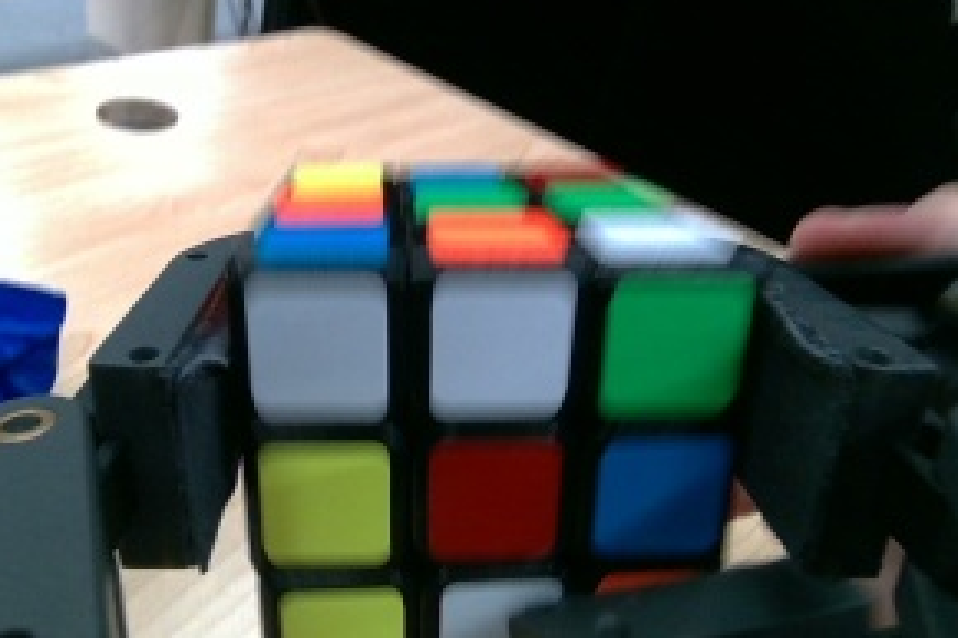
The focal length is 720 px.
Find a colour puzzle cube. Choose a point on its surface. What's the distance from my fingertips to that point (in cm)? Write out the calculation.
Where the fingertips would meet: pixel (456, 321), depth ≈ 11.4 cm
Colour puzzle cube: pixel (490, 315), depth ≈ 9.1 cm
Ahead = object depth - fingertip depth = 9.1 - 11.4 = -2.3 cm
Right of the fingertips ≈ 0.2 cm
Down from the fingertips ≈ -0.2 cm
Straight-line distance = sqrt(ahead^2 + right^2 + down^2) = sqrt((-2.3)^2 + 0.2^2 + (-0.2)^2) = 2.3 cm
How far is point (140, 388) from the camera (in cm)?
7.2
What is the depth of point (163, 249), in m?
0.338
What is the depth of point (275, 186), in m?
0.407
